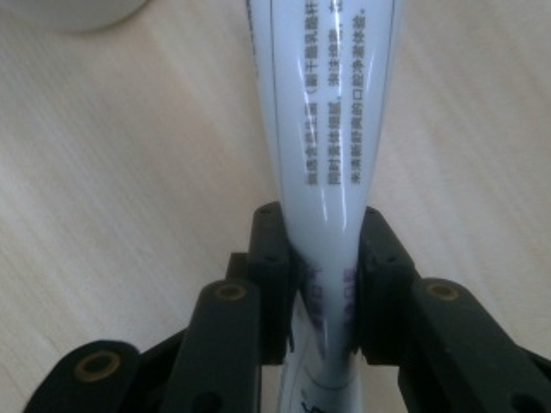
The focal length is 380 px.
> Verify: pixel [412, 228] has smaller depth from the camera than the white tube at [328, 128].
no
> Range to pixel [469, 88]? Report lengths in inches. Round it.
5 in, roughly.
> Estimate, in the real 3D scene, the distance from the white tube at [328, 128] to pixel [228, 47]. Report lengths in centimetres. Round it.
They're about 8 cm apart.
